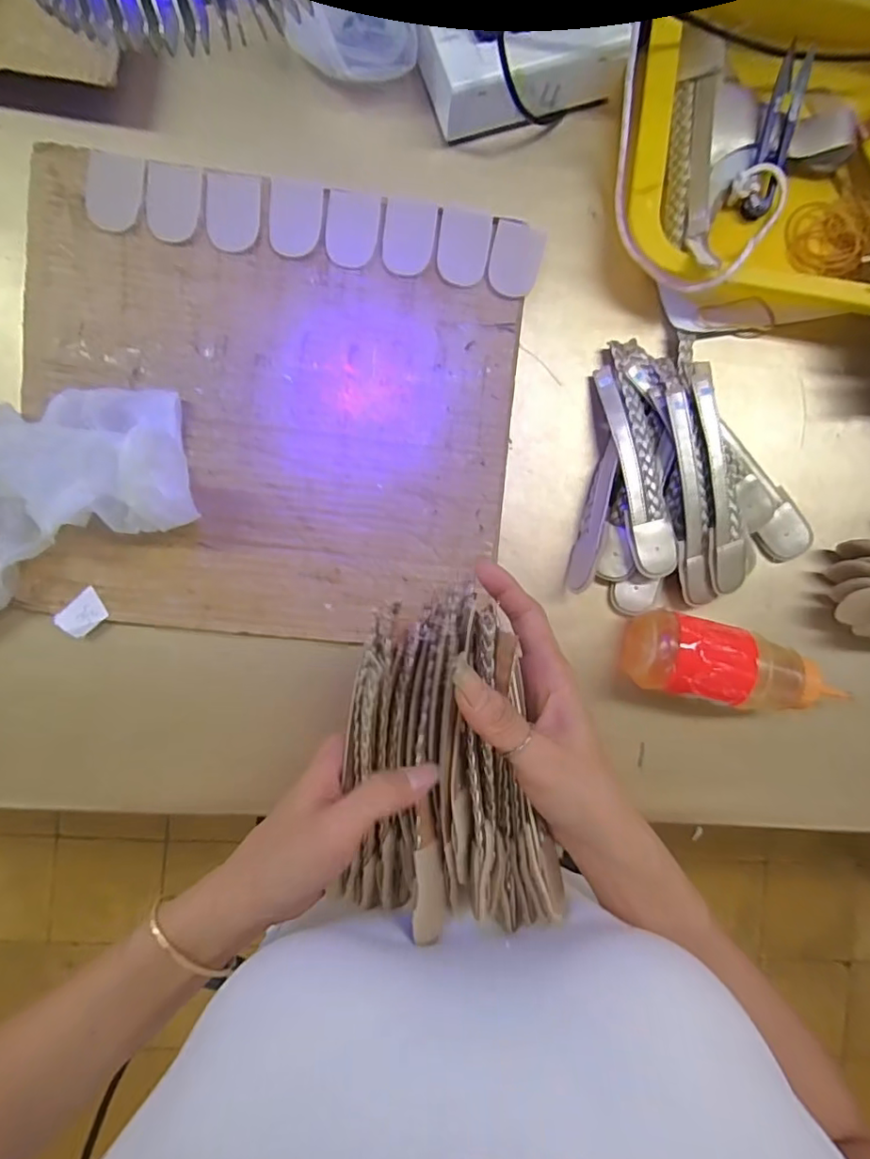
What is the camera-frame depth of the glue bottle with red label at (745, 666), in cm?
36.7
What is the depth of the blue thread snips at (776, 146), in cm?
37.1
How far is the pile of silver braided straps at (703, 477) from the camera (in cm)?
37.0
